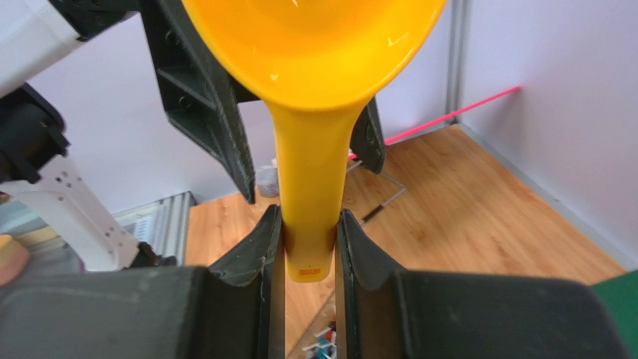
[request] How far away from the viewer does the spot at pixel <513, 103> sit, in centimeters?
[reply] I'd estimate 64.5 centimeters.
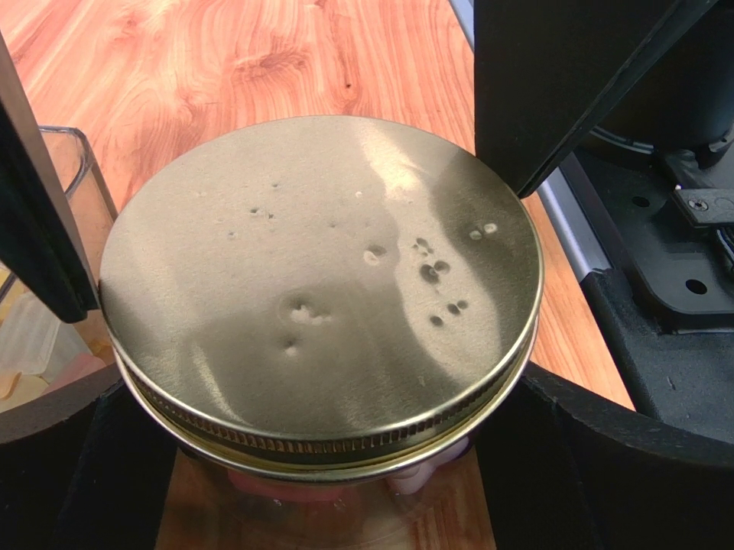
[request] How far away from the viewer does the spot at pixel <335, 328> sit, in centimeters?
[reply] I'd estimate 7.9 centimeters.
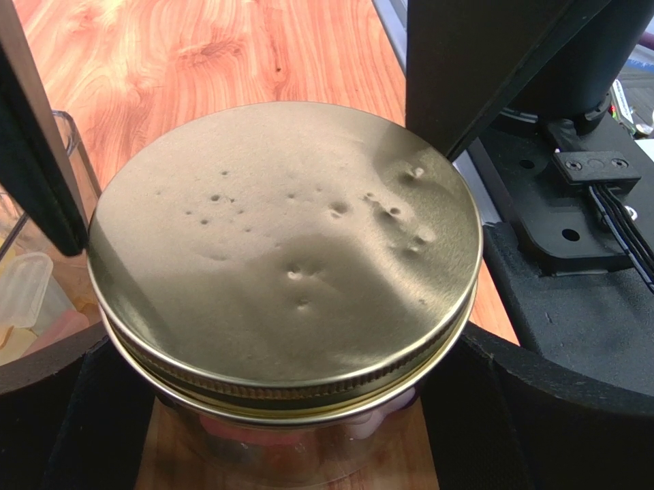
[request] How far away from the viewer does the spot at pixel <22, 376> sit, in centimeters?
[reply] I'd estimate 7.6 centimeters.
